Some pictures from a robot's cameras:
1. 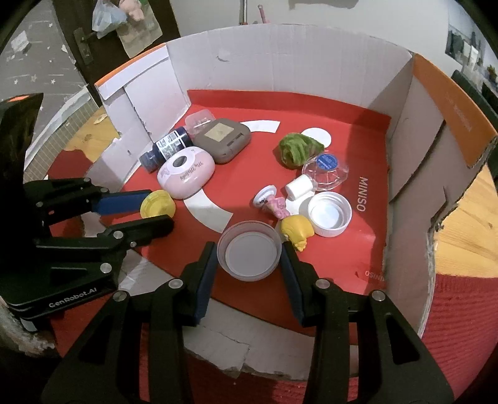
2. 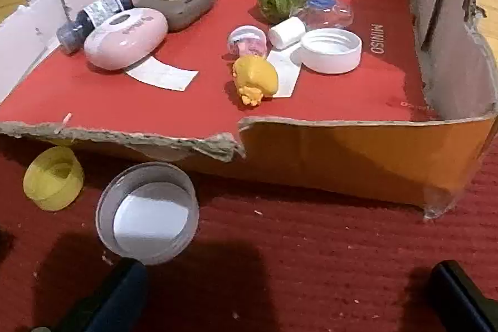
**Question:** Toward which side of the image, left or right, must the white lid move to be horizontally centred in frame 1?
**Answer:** left

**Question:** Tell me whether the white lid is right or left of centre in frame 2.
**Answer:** left

